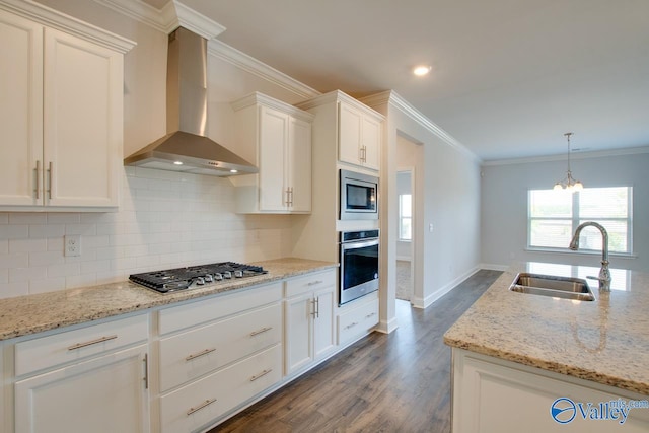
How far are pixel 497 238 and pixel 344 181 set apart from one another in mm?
6060

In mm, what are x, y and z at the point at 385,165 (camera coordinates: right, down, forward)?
(690, -571, 3430)

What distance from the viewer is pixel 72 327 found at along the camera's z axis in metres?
1.32

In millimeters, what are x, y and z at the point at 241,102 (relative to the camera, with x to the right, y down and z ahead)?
(-683, -939, 2520)

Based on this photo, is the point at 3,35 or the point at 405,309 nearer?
the point at 3,35

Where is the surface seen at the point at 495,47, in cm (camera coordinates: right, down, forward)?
(139, -137, 247)

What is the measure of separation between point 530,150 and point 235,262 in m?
6.34

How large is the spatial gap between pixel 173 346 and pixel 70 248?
0.84 meters

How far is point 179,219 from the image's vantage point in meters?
2.27

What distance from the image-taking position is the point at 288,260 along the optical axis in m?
2.95

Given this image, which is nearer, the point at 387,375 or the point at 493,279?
the point at 387,375

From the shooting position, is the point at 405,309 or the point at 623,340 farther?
the point at 405,309

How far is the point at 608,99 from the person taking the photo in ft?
11.5

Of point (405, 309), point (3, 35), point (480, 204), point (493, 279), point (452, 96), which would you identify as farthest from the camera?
point (480, 204)

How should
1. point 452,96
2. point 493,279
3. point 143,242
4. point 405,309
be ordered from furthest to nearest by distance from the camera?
point 493,279, point 405,309, point 452,96, point 143,242

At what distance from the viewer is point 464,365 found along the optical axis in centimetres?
113

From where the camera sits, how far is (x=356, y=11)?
6.79 feet

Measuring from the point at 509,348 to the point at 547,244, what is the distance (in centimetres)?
725

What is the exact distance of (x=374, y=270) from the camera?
10.9 ft

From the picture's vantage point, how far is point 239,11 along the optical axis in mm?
2084

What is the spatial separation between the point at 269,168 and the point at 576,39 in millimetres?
2588

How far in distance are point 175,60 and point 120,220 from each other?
1.16 m

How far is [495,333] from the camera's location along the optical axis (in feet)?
3.83
